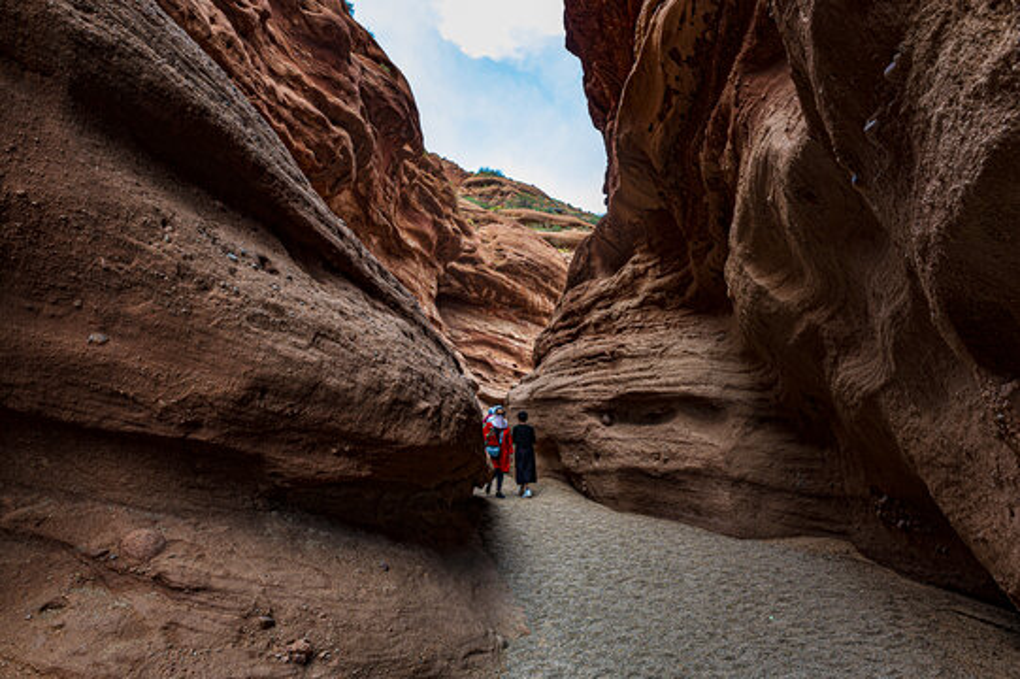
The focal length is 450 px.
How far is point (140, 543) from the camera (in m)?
1.983
